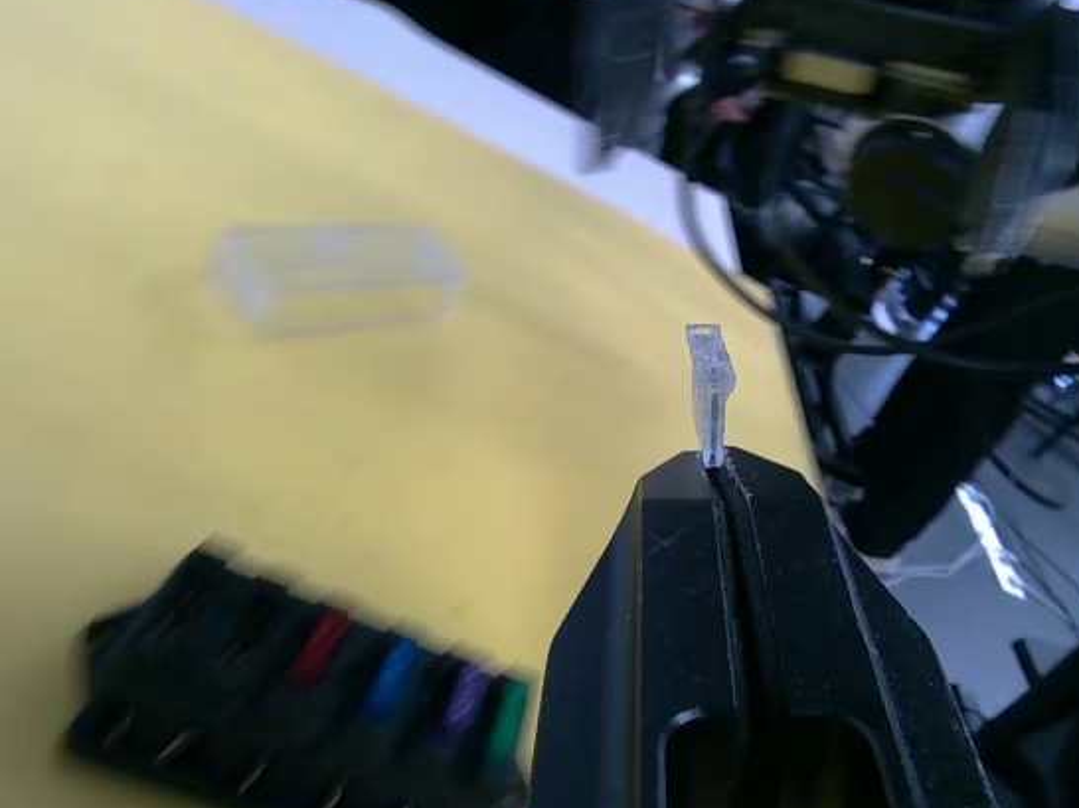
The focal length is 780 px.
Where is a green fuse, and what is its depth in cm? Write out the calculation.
Position in the image: (506, 727)
Endpoints: (497, 766), (518, 682)
Apparent size = √((518 − 497)² + (766 − 682)²) = 87 px
Actual size ≈ 1.9 cm
Depth = focal length × actual size ÷ apparent size = 780 × 1.9 ÷ 87 = 17.0 cm
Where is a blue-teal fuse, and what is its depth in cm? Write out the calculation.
Position in the image: (392, 682)
Endpoints: (376, 719), (412, 642)
Apparent size = √((412 − 376)² + (719 − 642)²) = 85 px
Actual size ≈ 1.8 cm
Depth = focal length × actual size ÷ apparent size = 780 × 1.8 ÷ 85 = 16.5 cm
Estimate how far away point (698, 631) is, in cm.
6.2
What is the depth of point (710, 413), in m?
0.10
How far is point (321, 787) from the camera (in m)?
0.15
